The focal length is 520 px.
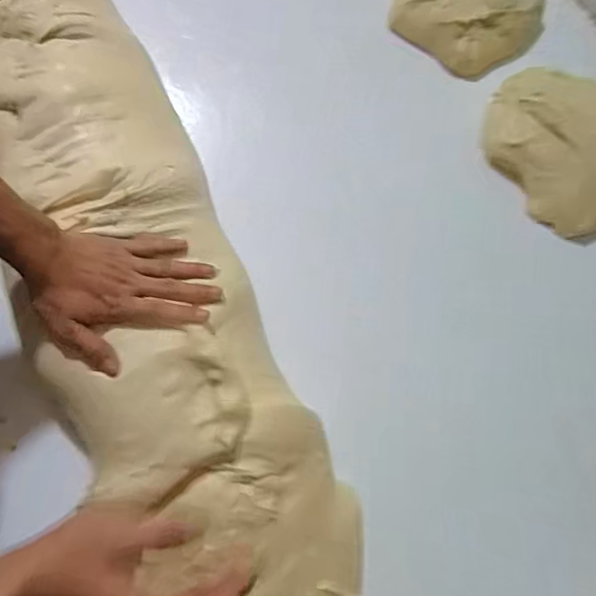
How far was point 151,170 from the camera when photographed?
52.8 centimetres

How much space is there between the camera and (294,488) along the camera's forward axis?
54.7 cm

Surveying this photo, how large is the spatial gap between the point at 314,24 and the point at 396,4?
159 millimetres

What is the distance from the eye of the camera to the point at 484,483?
752 mm

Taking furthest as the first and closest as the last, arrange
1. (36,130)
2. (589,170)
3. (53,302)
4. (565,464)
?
(565,464), (589,170), (36,130), (53,302)

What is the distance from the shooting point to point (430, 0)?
0.672 metres

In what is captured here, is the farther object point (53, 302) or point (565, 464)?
point (565, 464)

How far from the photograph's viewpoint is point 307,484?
21.80 inches

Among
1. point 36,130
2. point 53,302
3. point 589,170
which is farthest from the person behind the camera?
point 589,170

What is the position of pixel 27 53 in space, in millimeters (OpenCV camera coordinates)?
(-329, -295, 533)

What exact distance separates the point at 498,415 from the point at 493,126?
0.366 meters

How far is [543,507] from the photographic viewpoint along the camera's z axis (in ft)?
2.374

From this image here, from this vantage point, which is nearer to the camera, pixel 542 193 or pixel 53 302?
pixel 53 302

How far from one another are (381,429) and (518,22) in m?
0.585

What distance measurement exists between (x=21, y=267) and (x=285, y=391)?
29.4 cm

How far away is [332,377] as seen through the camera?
83.2cm

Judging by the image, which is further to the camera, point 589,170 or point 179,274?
point 589,170

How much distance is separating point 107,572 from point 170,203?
0.321 m

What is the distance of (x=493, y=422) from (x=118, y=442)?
1.580 ft

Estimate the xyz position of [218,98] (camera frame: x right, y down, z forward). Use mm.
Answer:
(-161, -405, 968)

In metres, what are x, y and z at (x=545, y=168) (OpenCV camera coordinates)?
(0.290, -0.166, 0.661)

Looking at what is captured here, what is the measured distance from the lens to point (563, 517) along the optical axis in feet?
2.343

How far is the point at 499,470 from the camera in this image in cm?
74.9
